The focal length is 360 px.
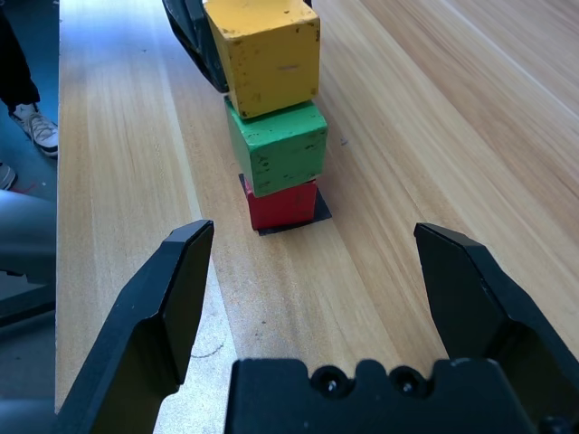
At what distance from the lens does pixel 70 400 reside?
2.45 inches

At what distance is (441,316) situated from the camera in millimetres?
109

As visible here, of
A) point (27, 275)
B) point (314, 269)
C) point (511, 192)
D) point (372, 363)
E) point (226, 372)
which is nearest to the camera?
point (372, 363)

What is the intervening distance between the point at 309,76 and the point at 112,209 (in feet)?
0.529

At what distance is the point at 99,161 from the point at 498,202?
283 millimetres

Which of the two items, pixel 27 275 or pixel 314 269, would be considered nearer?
pixel 314 269

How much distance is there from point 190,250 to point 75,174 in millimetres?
206

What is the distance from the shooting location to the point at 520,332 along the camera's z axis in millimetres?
79

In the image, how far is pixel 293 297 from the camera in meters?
0.204

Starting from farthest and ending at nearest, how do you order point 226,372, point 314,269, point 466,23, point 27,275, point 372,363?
point 27,275, point 466,23, point 314,269, point 226,372, point 372,363

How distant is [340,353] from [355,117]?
0.183m

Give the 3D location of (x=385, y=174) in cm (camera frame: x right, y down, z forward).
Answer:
(7.2, -3.0, 25.3)

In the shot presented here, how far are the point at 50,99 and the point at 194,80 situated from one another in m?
1.422

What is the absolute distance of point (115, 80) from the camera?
321 mm

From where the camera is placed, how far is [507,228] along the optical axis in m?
0.225

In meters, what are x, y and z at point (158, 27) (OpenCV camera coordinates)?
(-0.129, -0.195, 0.366)

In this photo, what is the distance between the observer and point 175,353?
87mm

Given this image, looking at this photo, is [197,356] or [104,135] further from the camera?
[104,135]

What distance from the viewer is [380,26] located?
35.8 cm

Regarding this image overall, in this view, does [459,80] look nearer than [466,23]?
Yes

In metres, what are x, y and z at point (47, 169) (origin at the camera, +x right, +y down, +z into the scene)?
(-0.814, -0.162, 1.223)

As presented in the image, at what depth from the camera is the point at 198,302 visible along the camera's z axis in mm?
109

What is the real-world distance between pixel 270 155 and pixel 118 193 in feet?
0.446
